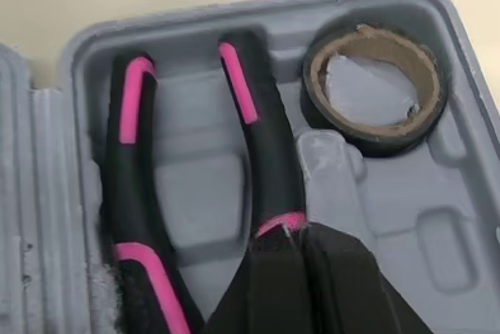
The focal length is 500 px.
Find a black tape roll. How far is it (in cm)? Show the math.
Location: (387, 45)
Opposite edges: (307, 52), (435, 122)
Apparent size = √((435 - 307)² + (122 - 52)²) = 146 px
True size ≈ 4.4 cm
Depth = focal length × true size / apparent size = 500 × 4.4 / 146 = 15.1 cm
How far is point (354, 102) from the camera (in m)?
0.152
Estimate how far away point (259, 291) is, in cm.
6.9
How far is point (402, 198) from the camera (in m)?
0.143
